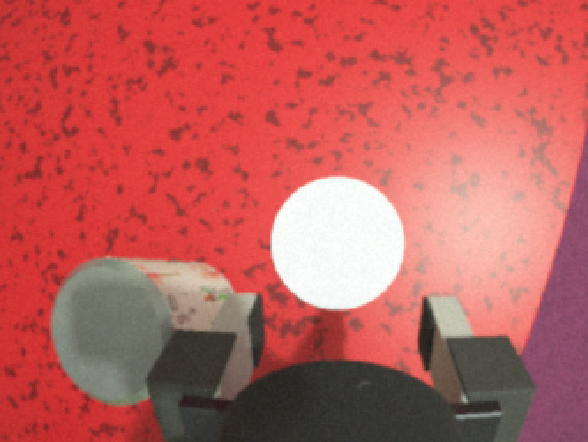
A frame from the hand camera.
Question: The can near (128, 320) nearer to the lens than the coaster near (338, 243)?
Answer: yes

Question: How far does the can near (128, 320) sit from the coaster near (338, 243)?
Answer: My estimate is 15.2 centimeters.

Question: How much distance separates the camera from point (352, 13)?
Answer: Approximately 30.3 centimeters.

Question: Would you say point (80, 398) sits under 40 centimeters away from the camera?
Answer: yes

